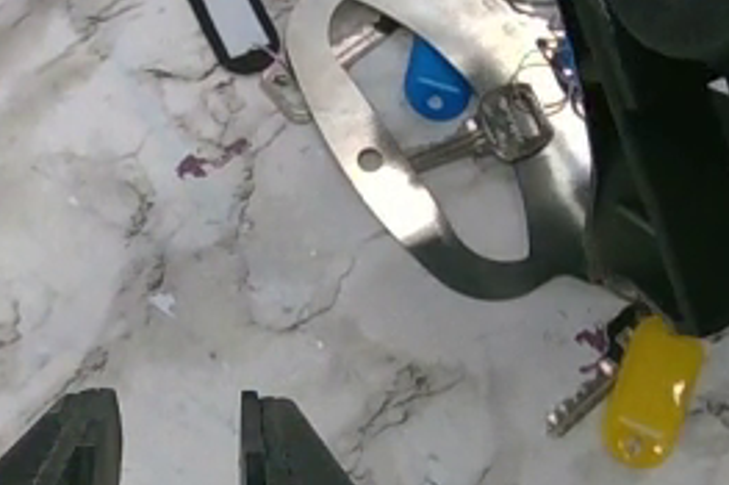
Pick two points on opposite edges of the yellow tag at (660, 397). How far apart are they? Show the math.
Actual size: about 2.1 cm
Opposite edges: (617, 382), (685, 406)
Size in pixels = sqrt((685 - 617)^2 + (406 - 382)^2) = 72 px
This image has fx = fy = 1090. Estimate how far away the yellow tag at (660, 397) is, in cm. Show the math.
Distance = focal length * actual size / size in pixels = 1090 * 2.1 / 72 = 31.8 cm
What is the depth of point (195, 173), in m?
0.348
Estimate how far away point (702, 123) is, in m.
0.227
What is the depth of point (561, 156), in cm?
35.1
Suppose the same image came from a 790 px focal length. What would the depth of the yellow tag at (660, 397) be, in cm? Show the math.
Distance = focal length * actual size / size in pixels = 790 * 2.1 / 72 = 23.0 cm
